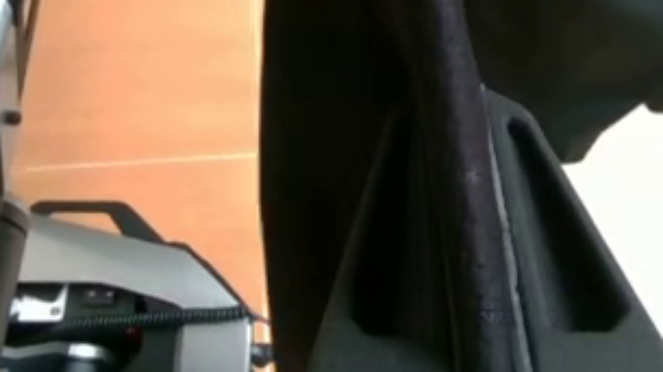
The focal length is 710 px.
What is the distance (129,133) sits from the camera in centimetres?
138.7

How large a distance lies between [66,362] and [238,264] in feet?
1.118

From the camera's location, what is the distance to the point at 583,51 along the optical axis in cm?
58.0

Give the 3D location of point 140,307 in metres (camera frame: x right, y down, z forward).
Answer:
(-0.267, 0.171, 1.040)

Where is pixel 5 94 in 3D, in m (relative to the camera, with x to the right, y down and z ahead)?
(-0.220, -0.063, 0.499)

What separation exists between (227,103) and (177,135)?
0.115 meters

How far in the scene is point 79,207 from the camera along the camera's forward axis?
1122mm

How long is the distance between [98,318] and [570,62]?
75.3 centimetres

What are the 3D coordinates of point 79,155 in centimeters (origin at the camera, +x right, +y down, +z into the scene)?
(-46.8, -5.9, 137.3)

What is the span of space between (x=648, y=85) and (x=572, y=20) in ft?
0.511

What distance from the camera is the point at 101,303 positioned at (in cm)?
105.2

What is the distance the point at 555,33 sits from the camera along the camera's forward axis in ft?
1.867

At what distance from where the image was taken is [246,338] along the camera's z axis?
1.003 m

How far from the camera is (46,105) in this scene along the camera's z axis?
1416 mm

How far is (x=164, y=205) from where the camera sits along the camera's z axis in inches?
52.33

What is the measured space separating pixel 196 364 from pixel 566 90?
629mm

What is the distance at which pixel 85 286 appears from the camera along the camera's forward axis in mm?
1061

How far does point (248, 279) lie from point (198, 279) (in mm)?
229
